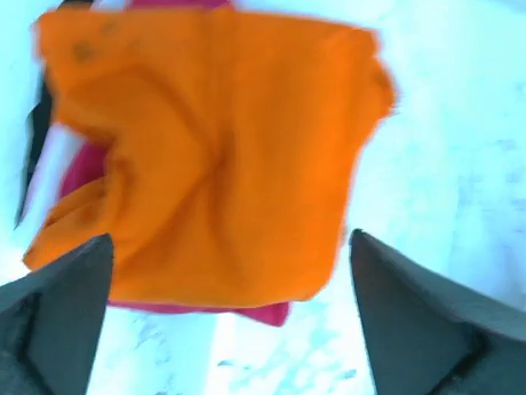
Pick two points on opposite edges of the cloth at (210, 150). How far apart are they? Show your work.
Actual size ≈ 18.7 cm
Edge pixels: (202, 306), (218, 8)
Size in pixels = √((218 - 202)² + (306 - 8)²) = 298 px
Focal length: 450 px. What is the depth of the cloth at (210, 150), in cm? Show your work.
Distance from the camera = focal length × actual size / size in pixels = 450 × 18.7 / 298 = 28.2 cm
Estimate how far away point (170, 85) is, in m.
0.268
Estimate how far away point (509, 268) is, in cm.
51.0
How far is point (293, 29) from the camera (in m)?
0.283
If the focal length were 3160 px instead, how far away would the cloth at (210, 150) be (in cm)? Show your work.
Distance from the camera = focal length × actual size / size in pixels = 3160 × 18.7 / 298 = 198.3 cm
